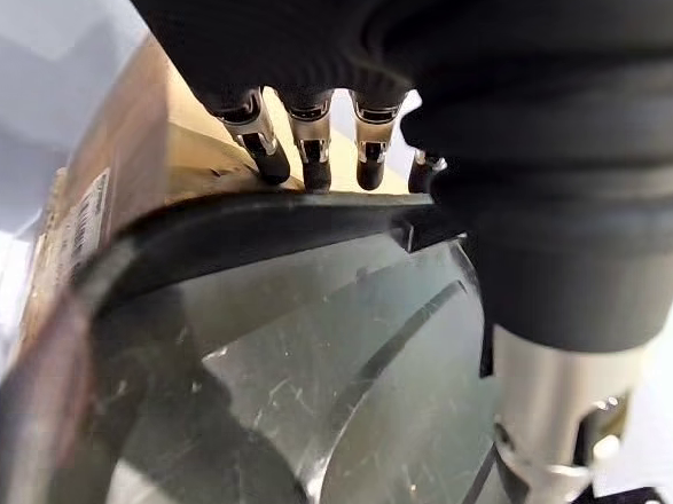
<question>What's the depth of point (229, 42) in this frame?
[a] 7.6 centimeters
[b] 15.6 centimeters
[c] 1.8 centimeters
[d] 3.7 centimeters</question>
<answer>[a]</answer>
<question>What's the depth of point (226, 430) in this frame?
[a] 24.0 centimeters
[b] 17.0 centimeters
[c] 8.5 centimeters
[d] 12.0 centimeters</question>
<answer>[d]</answer>
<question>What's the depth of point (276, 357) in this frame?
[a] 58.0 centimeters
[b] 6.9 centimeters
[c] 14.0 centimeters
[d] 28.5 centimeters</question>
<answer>[c]</answer>
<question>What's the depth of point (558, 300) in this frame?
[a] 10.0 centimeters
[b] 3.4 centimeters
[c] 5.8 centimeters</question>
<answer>[c]</answer>
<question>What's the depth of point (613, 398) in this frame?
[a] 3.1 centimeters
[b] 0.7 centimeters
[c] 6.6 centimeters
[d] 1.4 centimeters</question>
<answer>[c]</answer>
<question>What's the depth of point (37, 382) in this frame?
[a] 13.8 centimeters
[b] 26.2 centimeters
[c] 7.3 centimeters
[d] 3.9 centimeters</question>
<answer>[c]</answer>
